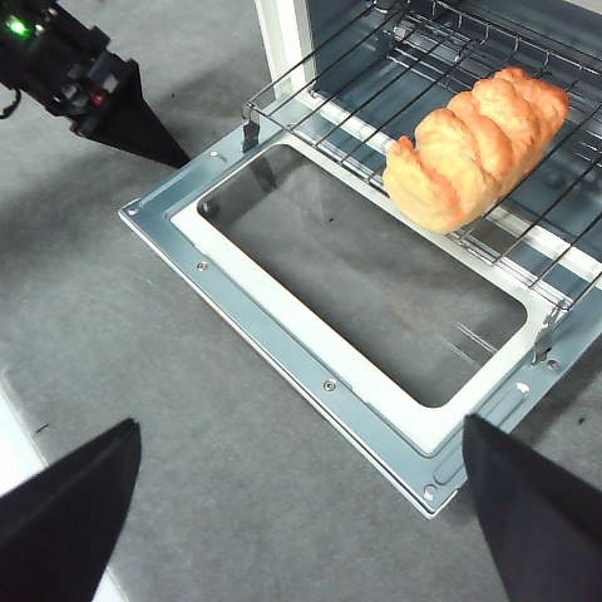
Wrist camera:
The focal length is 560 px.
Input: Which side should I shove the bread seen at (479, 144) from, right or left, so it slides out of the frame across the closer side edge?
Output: left
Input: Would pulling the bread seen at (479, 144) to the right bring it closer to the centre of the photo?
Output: no
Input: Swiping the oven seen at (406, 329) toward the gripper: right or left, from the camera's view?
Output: left
